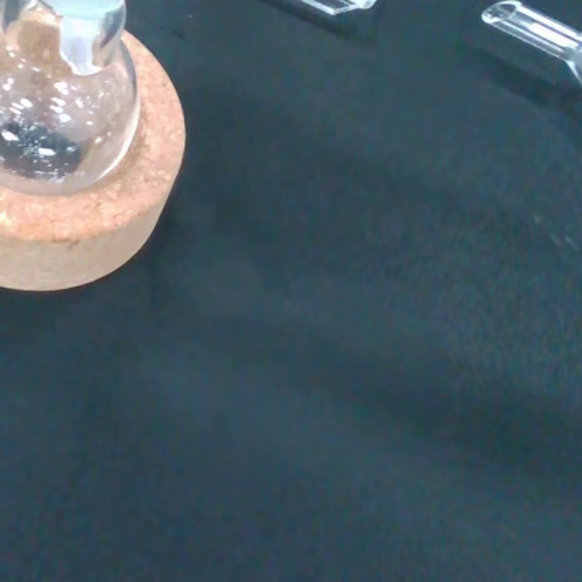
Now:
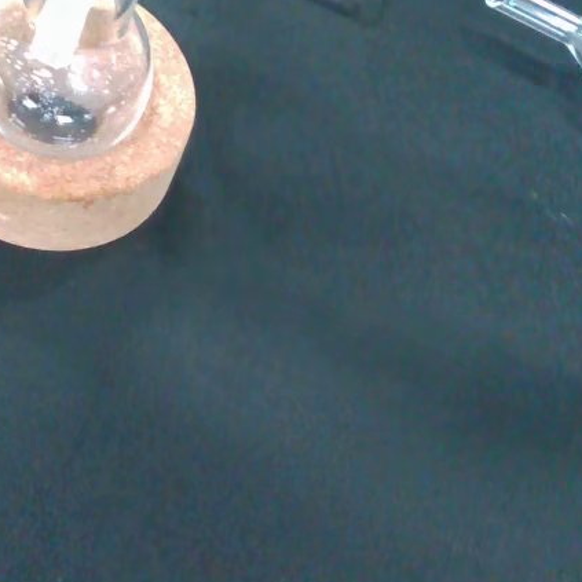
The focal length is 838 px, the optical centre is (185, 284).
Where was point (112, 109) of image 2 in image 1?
[98, 140]
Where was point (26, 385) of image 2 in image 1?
[9, 438]
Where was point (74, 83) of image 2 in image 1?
[56, 113]
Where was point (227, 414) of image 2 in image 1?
[224, 462]
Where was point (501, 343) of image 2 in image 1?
[508, 376]
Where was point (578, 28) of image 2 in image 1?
[578, 44]
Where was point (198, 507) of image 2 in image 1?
[195, 564]
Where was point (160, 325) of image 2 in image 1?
[151, 367]
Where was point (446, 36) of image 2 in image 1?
[442, 53]
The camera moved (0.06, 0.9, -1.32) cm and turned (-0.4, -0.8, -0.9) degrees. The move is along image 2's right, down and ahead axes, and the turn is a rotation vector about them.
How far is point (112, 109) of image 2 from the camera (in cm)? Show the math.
In image 1: (98, 140)
Lens distortion: small
Without the rotation = (98, 140) rotated by (0.4, 0.8, 0.9) degrees = (112, 133)
Shift in y = 133 - 109 = 24 px
Pixels from centre = 133 - 284 = -151 px
Depth = (focal length · move down - pixels from centre · move ahead) / shift = (838 · 0.9 - (-151) · (-1.32)) / 24 = (754.2 - 199.32) / 24 = 554.88 / 24 = 23.1 cm
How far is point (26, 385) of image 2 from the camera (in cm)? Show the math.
In image 1: (9, 438)
Lens distortion: small
Without the rotation = (9, 438) rotated by (0.4, 0.8, 0.9) degrees = (19, 429)
Shift in y = 429 - 385 = 44 px
Pixels from centre = 429 - 284 = 145 px
Depth = (focal length · move down - pixels from centre · move ahead) / shift = (838 · 0.9 - 145 · (-1.32)) / 44 = (754.2 - (-191.4)) / 44 = 945.6 / 44 = 21.5 cm
